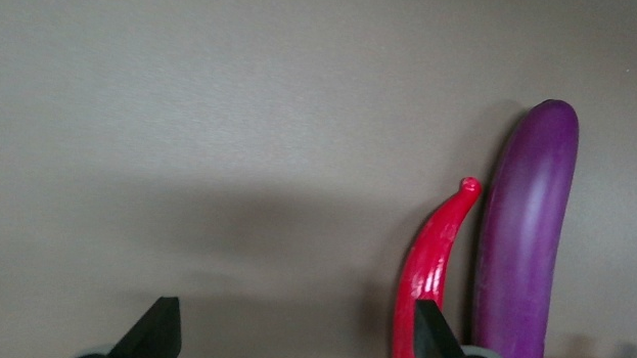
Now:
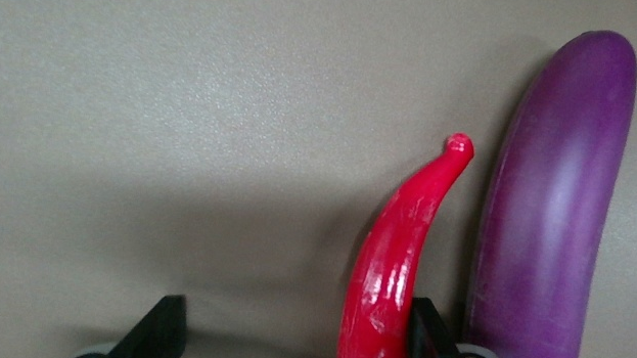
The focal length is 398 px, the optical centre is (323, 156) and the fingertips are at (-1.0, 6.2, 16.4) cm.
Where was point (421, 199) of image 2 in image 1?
[447, 225]
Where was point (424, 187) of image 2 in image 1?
[448, 216]
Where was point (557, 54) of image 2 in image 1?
[526, 118]
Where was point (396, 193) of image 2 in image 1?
[429, 221]
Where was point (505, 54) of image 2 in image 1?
[491, 114]
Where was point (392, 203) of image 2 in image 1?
[427, 227]
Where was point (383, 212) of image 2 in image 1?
[422, 234]
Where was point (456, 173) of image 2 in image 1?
[469, 206]
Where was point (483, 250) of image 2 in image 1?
[483, 255]
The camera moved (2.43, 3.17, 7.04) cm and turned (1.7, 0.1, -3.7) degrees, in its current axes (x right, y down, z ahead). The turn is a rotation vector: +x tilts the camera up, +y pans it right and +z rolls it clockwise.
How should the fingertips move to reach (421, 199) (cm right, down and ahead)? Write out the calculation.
Same point in image 1: (447, 225)
Lens distortion: small
With the camera's turn undone = (447, 225) rotated by (-1.7, -0.1, 3.7) degrees = (442, 245)
Shift in y = 245 − 199 = 46 px
Pixels from centre = 245 − 156 = 89 px
Depth = (focal length × move down − pixels from centre × move ahead) / shift = (398 × 3.17 − 89 × 7.04) / 46 = (1261.66 − 626.56) / 46 = 635.1 / 46 = 13.8 cm
Right of the camera = (x − centre x) × depth / focal length = (421 − 323) × 13.8 / 398 = 3.4 cm
Down from the camera = (y − centre y) × depth / focal length = (199 − 156) × 13.8 / 398 = 1.5 cm
Offset = (right, down, depth) − fingertips = (3.4, 1.5, 13.8) − (-1.0, 6.2, 16.4) = (4.4, -4.7, -2.6) cm
Between the fingers? no
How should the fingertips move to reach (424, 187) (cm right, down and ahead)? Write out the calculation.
Same point in image 1: (448, 216)
Lens distortion: small
With the camera's turn undone = (448, 216) rotated by (-1.7, -0.1, 3.7) degrees = (443, 236)
Shift in y = 236 − 187 = 49 px
Pixels from centre = 236 − 156 = 80 px
Depth = (focal length × move down − pixels from centre × move ahead) / shift = (398 × 3.17 − 80 × 7.04) / 49 = (1261.66 − 563.2) / 49 = 698.46 / 49 = 14.3 cm
Right of the camera = (x − centre x) × depth / focal length = (424 − 323) × 14.3 / 398 = 3.6 cm
Down from the camera = (y − centre y) × depth / focal length = (187 − 156) × 14.3 / 398 = 1.1 cm
Offset = (right, down, depth) − fingertips = (3.6, 1.1, 14.3) − (-1.0, 6.2, 16.4) = (4.6, -5.1, -2.1) cm
Between the fingers? no
